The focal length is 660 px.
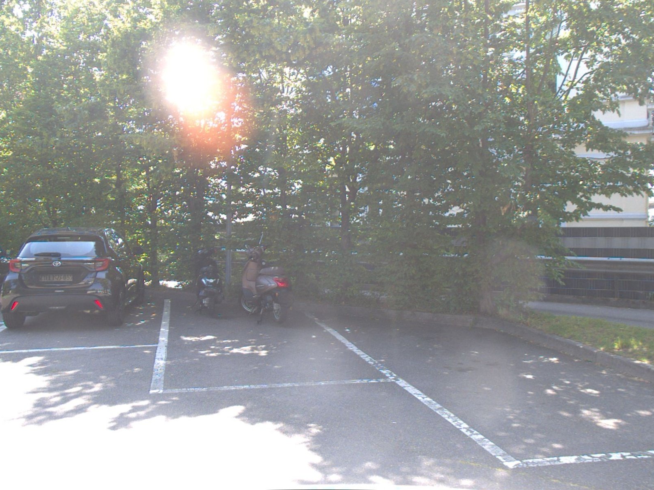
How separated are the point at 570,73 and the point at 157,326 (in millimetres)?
7243

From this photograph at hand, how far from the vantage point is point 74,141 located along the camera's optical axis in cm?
1323

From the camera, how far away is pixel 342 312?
11427 millimetres

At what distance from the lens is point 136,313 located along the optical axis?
37.9 feet

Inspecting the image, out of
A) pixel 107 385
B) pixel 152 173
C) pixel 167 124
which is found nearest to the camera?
pixel 107 385

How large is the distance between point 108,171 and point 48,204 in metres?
1.68

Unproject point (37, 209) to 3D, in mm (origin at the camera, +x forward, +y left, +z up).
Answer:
(16106, 7095, 824)

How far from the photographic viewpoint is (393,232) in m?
10.9

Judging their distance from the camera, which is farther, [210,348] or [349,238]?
[349,238]

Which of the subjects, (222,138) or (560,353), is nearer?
(560,353)

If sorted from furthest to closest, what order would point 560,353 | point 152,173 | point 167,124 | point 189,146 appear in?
1. point 152,173
2. point 167,124
3. point 189,146
4. point 560,353

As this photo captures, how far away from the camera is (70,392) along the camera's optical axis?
630cm

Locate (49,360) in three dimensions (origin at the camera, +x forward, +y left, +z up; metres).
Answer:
(7.72, 3.26, -1.29)

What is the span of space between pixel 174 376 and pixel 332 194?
567 centimetres

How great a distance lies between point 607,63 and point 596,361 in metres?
3.58

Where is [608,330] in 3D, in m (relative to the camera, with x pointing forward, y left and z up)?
(8.23, -3.49, -1.01)

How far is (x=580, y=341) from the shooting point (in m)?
8.00

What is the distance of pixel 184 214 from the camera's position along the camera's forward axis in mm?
13945

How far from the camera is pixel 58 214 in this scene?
15576mm

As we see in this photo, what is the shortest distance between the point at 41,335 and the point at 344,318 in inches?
182

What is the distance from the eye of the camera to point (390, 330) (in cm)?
969

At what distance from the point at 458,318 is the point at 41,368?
603 centimetres

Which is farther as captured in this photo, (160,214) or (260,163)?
(160,214)
